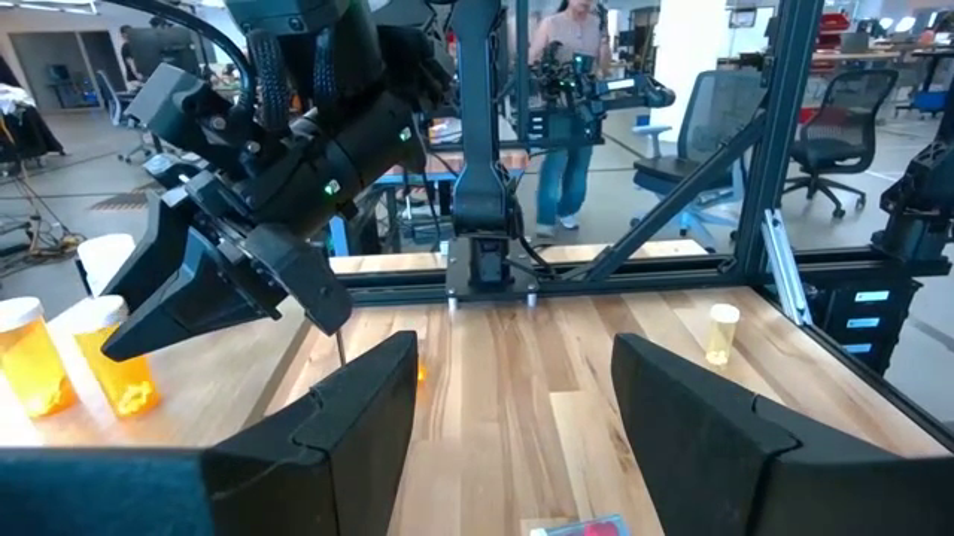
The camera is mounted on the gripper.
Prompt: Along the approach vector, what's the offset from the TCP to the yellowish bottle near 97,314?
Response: About 12.4 centimetres along the axis.

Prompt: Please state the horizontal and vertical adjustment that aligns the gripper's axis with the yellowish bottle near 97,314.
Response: Move 20.5 centimetres to the left and 4.8 centimetres down.

